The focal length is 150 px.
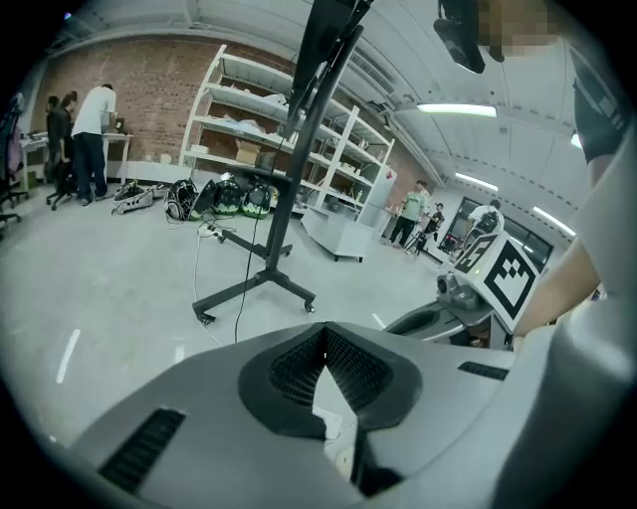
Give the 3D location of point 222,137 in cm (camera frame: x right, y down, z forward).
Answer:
(-142.0, -164.7, 158.3)

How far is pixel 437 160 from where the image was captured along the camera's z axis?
11.202ft

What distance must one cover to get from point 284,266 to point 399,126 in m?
3.568

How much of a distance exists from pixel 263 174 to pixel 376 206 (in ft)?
9.844

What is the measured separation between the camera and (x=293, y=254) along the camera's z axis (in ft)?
4.254

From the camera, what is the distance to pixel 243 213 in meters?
1.663

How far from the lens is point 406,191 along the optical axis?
4204 mm

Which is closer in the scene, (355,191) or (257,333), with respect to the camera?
(257,333)

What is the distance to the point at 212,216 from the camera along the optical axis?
132.2 cm

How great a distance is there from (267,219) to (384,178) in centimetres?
240.0

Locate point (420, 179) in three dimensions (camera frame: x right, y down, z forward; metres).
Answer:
(3.310, -2.503, 4.256)

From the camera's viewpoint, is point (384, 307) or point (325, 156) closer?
point (384, 307)

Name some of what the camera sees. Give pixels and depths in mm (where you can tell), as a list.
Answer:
- thin dark cable (245, 283)
- screen stand (280, 214): 667 mm

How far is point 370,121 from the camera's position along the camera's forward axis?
2.513m

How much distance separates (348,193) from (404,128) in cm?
236.6

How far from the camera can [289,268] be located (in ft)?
3.546

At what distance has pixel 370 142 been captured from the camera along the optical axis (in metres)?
2.557

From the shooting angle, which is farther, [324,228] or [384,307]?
[324,228]
